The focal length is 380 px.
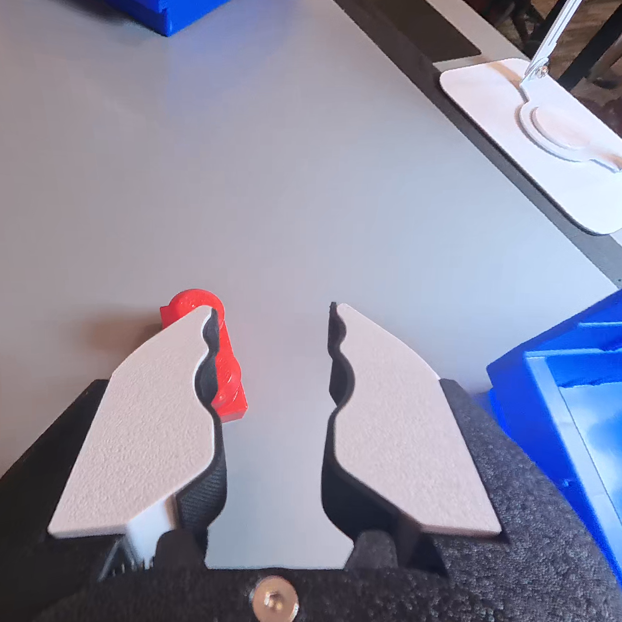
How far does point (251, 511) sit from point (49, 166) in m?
0.243

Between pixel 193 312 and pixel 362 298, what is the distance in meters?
0.158

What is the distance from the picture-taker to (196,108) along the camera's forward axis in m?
0.303

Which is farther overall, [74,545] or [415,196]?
[415,196]

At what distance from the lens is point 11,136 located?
0.240 metres

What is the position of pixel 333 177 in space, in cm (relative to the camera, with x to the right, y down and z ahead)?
(1.5, -10.2, 30.8)

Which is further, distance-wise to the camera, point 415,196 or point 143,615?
point 415,196

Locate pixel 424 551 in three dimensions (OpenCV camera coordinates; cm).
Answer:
(1.8, 3.9, 6.2)

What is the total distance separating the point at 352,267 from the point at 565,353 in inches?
5.07

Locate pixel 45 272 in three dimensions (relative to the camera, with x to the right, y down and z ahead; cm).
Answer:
(-14.9, -2.1, 20.2)

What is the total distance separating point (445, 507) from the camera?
0.065m

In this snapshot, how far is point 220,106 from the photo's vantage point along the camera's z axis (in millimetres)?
311

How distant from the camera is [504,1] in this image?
1.748m

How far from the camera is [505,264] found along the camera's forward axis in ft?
1.026

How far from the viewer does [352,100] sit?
1.199 feet

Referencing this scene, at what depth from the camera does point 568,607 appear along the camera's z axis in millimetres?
54

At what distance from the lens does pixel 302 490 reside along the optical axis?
0.187 m

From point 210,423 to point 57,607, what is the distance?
0.038 m

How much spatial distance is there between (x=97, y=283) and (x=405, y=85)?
13.88 inches

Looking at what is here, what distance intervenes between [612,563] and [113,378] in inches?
8.01
